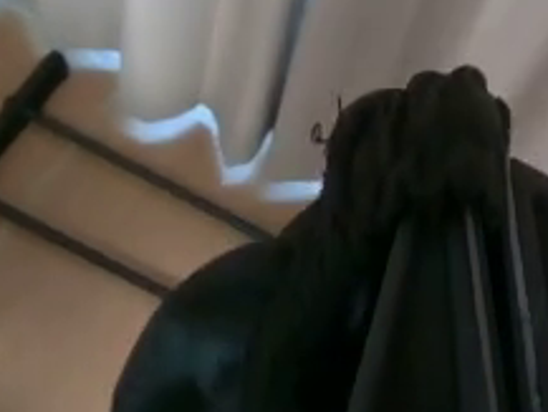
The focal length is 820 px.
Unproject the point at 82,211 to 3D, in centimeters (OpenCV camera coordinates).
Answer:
(-30.1, 0.9, 139.6)

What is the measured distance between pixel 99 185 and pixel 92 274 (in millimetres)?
155

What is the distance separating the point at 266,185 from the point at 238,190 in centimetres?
4.9

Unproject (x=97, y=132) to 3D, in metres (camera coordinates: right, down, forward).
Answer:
(-0.290, -0.124, 1.460)

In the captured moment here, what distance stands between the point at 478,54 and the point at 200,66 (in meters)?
0.537

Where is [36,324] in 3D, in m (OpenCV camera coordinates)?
(-0.350, 0.180, 1.312)

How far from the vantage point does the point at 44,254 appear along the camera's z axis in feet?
4.466

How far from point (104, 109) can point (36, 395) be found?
0.494m

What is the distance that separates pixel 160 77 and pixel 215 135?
17.7 cm

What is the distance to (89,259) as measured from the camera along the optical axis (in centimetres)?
135.8

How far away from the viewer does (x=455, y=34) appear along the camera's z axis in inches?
36.62

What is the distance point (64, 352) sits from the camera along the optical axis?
129.9cm

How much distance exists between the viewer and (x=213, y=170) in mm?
1457

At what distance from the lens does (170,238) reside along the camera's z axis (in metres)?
1.393

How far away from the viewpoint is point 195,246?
1.391 meters

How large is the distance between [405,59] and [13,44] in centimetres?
76.2

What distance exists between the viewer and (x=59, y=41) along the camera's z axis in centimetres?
146.9

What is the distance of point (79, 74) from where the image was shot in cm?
150.5
